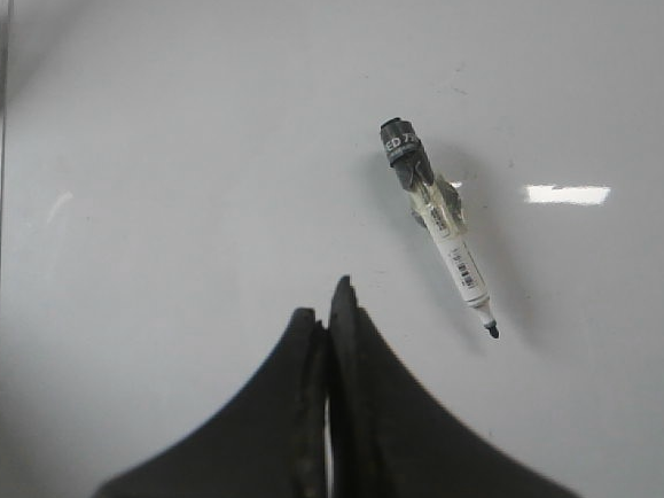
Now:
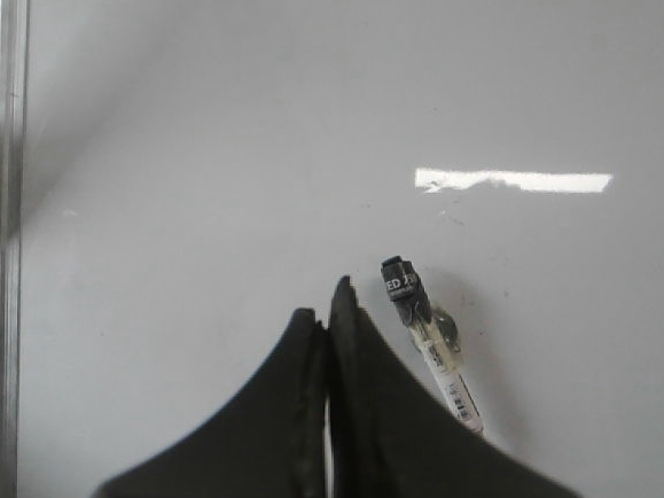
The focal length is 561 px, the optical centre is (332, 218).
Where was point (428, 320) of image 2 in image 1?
[430, 182]
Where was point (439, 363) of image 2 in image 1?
[442, 226]
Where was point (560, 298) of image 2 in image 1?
[568, 166]
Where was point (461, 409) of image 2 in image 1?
[466, 275]
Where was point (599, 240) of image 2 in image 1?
[607, 104]
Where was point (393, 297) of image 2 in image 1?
[393, 158]
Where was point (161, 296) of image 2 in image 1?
[150, 177]
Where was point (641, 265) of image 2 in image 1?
[652, 129]
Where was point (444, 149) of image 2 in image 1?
[444, 17]
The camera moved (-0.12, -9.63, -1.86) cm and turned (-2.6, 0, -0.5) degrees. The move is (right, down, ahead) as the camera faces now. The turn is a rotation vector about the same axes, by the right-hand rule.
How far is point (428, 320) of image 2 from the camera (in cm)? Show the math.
In image 1: (430, 182)
Lens distortion: small
Without the rotation = (430, 182) rotated by (2.6, 0, 0.5) degrees = (431, 157)
Disparity in y = 157 - 320 = -163 px
Pixels from centre = 157 - 218 = -61 px
Depth = (focal length * move down - pixels from centre * move ahead) / disparity = (561 * (-9.63) - (-61) * (-1.86)) / (-163) = (-5402.43 - 113.46) / (-163) = -5515.89 / (-163) = 33.8 cm
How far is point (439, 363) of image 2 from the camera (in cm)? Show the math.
In image 1: (442, 226)
Lens distortion: small
Without the rotation = (442, 226) rotated by (2.6, 0, 0.5) degrees = (442, 201)
Disparity in y = 201 - 363 = -162 px
Pixels from centre = 201 - 218 = -17 px
Depth = (focal length * move down - pixels from centre * move ahead) / disparity = (561 * (-9.63) - (-17) * (-1.86)) / (-162) = (-5402.43 - 31.62) / (-162) = -5434.05 / (-162) = 33.5 cm
